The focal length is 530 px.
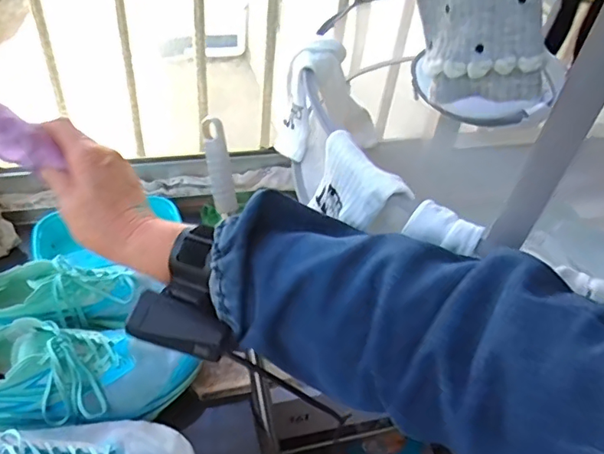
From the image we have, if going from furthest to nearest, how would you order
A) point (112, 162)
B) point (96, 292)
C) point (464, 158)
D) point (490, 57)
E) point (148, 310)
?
point (464, 158) > point (96, 292) > point (112, 162) > point (148, 310) > point (490, 57)

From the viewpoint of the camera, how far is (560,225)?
37.19 inches

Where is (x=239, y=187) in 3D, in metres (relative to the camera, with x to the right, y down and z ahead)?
(-0.108, -0.068, 0.900)

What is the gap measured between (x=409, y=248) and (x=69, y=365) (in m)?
0.415

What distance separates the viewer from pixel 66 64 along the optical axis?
0.887 meters

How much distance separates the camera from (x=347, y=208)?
1.361ft

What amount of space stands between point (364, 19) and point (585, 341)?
0.544m

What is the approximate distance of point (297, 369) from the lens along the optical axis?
13.91 inches

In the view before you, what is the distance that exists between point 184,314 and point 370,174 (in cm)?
17.0

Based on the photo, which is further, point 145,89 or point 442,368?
point 145,89

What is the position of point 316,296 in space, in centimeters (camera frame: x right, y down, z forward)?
(0.9, 4.2, 32.0)

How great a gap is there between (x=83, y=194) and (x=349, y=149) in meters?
0.209

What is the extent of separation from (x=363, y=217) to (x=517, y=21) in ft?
0.595

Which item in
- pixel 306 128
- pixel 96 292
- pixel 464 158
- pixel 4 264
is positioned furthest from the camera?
pixel 464 158

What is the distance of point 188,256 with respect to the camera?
1.217 feet

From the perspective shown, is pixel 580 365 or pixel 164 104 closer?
pixel 580 365

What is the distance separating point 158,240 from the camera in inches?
15.15

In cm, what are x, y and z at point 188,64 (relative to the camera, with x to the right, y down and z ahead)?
(-19.9, -28.4, 91.3)

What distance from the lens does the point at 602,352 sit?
21.6 centimetres

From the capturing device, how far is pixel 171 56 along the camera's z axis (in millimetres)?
908

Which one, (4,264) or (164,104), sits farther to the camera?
(164,104)

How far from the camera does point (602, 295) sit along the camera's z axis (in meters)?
0.317

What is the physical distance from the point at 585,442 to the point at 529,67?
0.169 m
